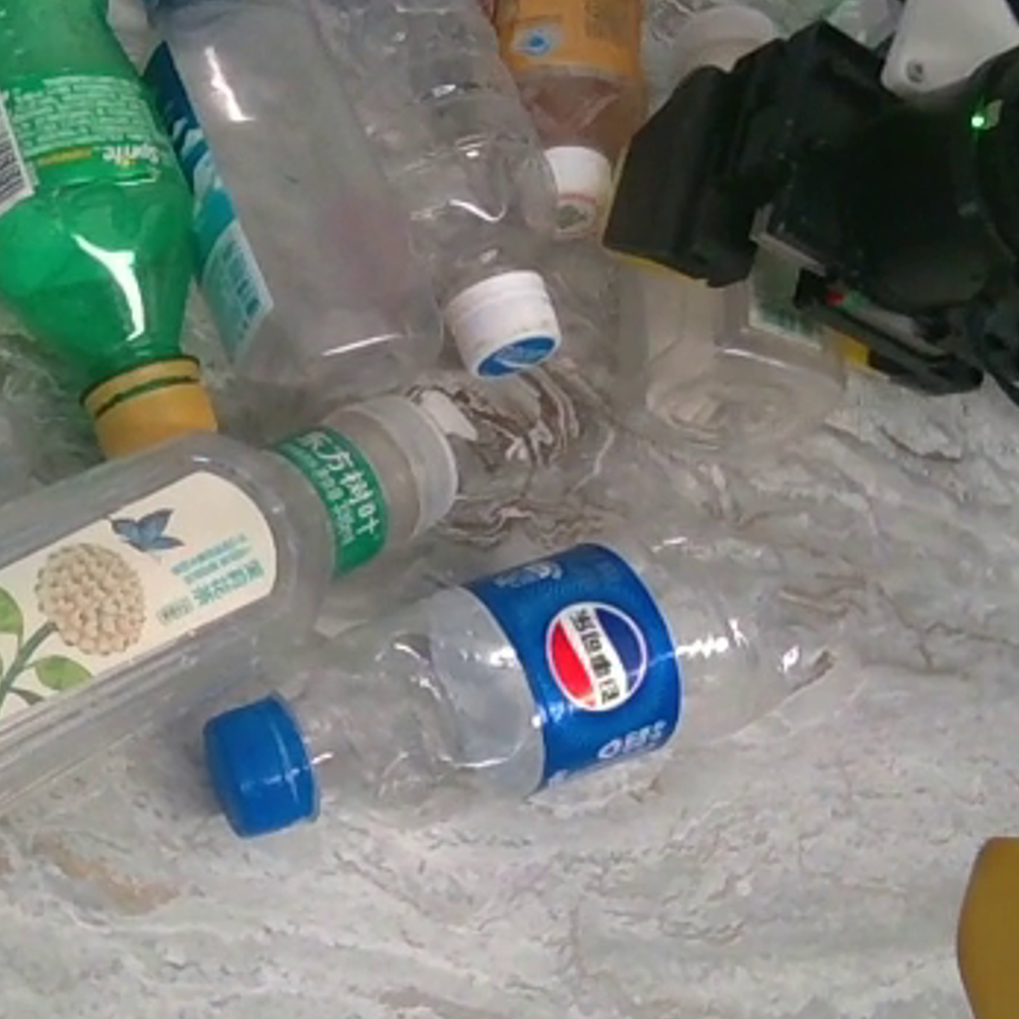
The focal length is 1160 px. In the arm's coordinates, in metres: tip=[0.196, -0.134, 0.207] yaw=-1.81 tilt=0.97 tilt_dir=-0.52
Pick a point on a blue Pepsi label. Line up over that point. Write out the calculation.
Blue Pepsi label: at (571, 682)
Where the gripper would land: (50, 1008)
Gap right in the image ≈ 0.105 m
Gap up in the image ≈ 0.071 m
Image right, in the arm's axes = (cos(yaw), sin(yaw)) = (cos(-1.81), sin(-1.81)) = (-0.237, -0.972)
Image up, in the arm's axes = (-sin(yaw), cos(yaw)) = (0.972, -0.237)
Move = gap right * image right + gap up * image up = 0.105 * (-0.237, -0.972) + 0.071 * (0.972, -0.237) = (0.044, -0.119) m
Target = tip + move = (0.196, -0.134) + (0.044, -0.119) = (0.240, -0.253) m
Distance to move = sqrt(0.044^2 + (-0.119)^2) = 0.127 m
Lined up before the move (within 0.02 m)? 0.127 >= 0.02, so no
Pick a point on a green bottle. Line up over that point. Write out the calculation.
Green bottle: at (57, 154)
Where the gripper would land: (50, 1008)
Gap right in the image ≈ -0.029 m
Gap up in the image ≈ 0.187 m
Image right, in the arm's axes = (cos(yaw), sin(yaw)) = (cos(-1.81), sin(-1.81)) = (-0.237, -0.972)
Image up, in the arm's axes = (-sin(yaw), cos(yaw)) = (0.972, -0.237)
Move = gap right * image right + gap up * image up = -0.029 * (-0.237, -0.972) + 0.187 * (0.972, -0.237) = (0.189, -0.016) m
Target = tip + move = (0.196, -0.134) + (0.189, -0.016) = (0.385, -0.150) m
Distance to move = sqrt(0.189^2 + (-0.016)^2) = 0.190 m
Lined up before the move (within 0.02 m)? 0.190 >= 0.02, so no
